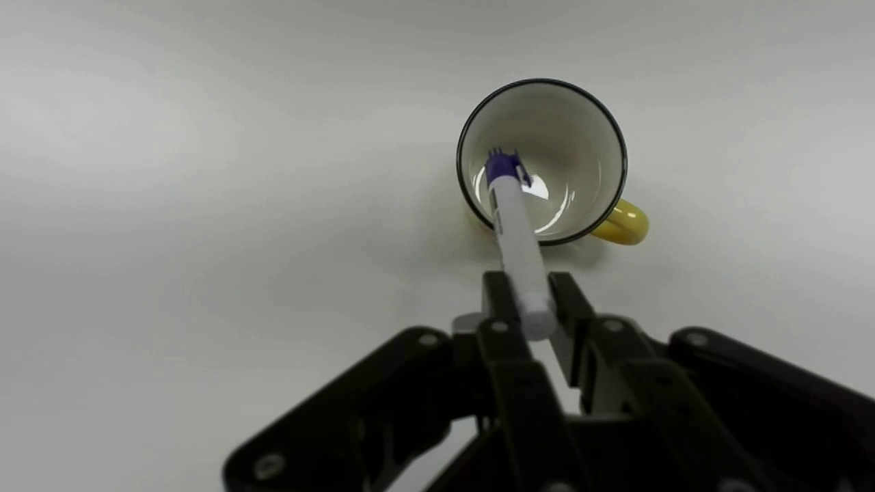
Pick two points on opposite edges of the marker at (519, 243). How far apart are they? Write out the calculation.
Real size ≈ 1.4 cm
Edge pixels: (500, 247), (537, 240)
Size in pixels = sqrt((537 - 500)^2 + (247 - 240)^2) = 38 px
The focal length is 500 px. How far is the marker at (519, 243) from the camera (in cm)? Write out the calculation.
Distance = focal length * real size / size in pixels = 500 * 1.4 / 38 = 18.4 cm
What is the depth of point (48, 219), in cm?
37.1
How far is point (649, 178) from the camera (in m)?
0.361
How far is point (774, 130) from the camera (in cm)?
36.1
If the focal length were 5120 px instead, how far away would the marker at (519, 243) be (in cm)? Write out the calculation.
Distance = focal length * real size / size in pixels = 5120 * 1.4 / 38 = 188.6 cm
